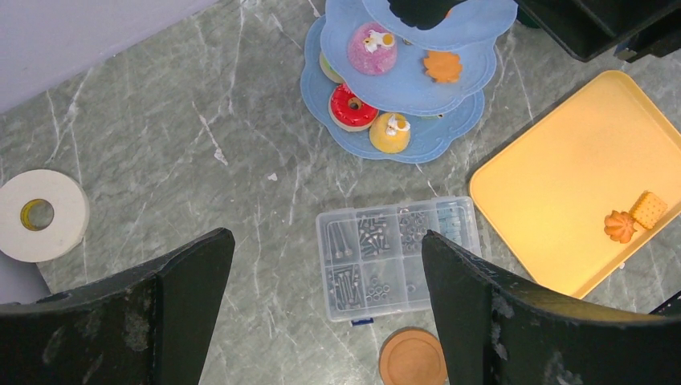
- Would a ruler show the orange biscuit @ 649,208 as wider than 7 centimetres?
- No.
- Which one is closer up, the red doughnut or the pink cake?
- The pink cake.
